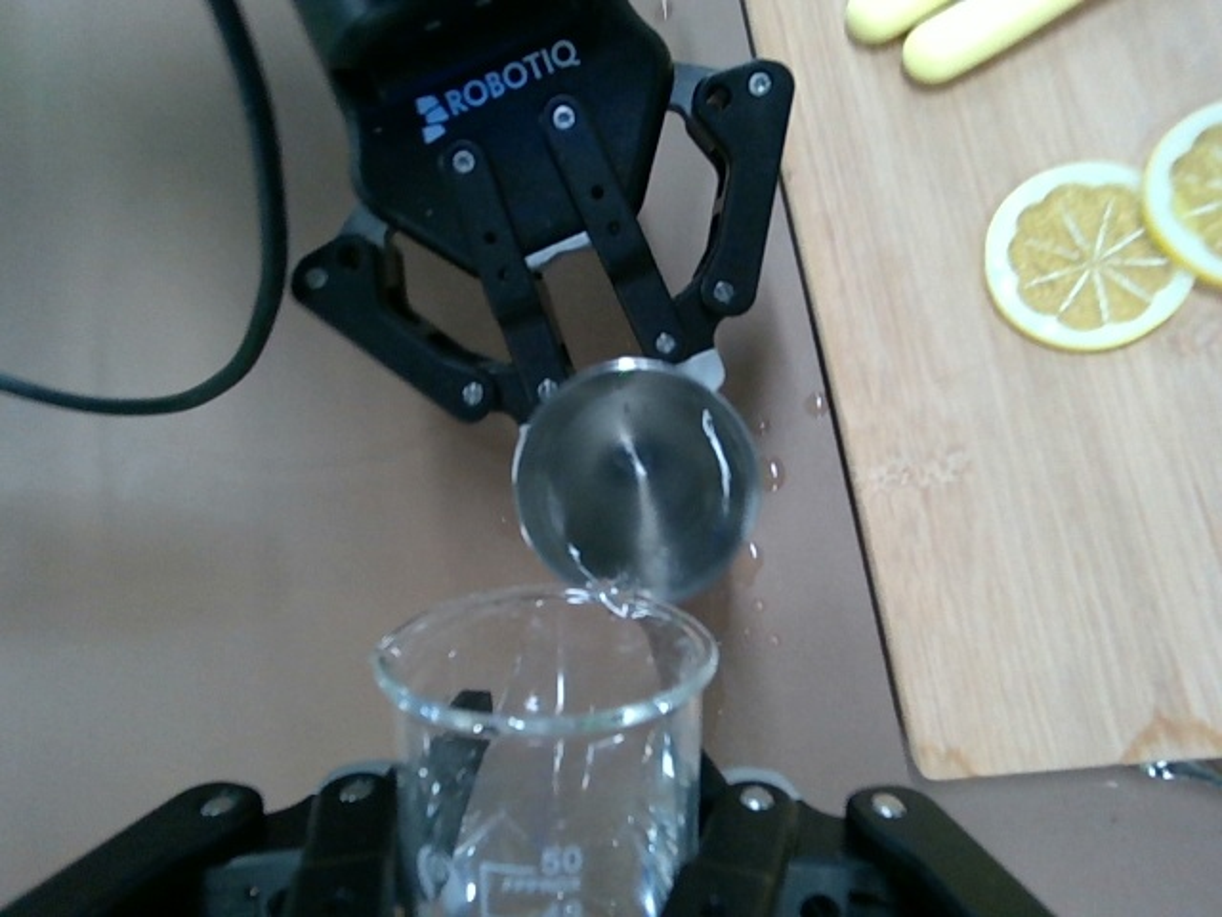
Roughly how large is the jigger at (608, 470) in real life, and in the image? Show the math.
Actual size: about 5.4 cm
Edge pixels: (515, 453), (759, 498)
Size in pixels = sqrt((759 - 515)^2 + (498 - 453)^2) = 248 px
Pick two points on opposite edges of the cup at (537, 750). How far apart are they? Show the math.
Actual size: about 4.5 cm
Edge pixels: (400, 750), (699, 750)
Size in pixels = 699 - 400 = 299 px
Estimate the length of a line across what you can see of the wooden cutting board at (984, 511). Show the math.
Actual size: about 22.2 cm
Edge pixels: (984, 69), (984, 772)
Size in pixels = 772 - 69 = 703 px
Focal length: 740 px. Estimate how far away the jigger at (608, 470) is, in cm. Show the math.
Distance from the camera = focal length * actual size / size in pixels = 740 * 5.4 / 248 = 16.1 cm
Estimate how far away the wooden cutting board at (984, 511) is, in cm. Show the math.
Distance from the camera = focal length * actual size / size in pixels = 740 * 22.2 / 703 = 23.4 cm
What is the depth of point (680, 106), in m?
0.17
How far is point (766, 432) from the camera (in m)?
0.26
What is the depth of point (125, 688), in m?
0.33
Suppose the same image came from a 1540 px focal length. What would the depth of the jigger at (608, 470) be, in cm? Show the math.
Distance from the camera = focal length * actual size / size in pixels = 1540 * 5.4 / 248 = 33.5 cm
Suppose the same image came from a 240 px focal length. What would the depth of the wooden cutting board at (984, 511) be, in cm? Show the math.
Distance from the camera = focal length * actual size / size in pixels = 240 * 22.2 / 703 = 7.6 cm
